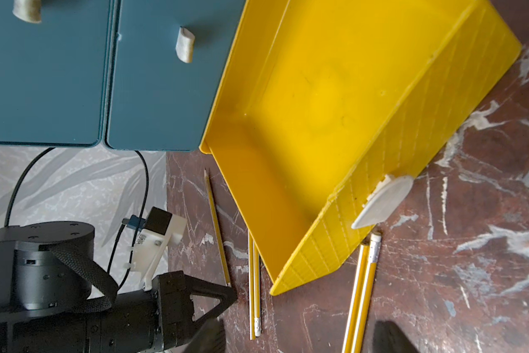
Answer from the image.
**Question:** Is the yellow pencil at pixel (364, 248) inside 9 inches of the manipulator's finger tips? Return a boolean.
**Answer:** True

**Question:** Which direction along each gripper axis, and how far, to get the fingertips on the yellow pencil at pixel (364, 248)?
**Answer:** 1.9 inches right, 2.1 inches down and 3.9 inches forward

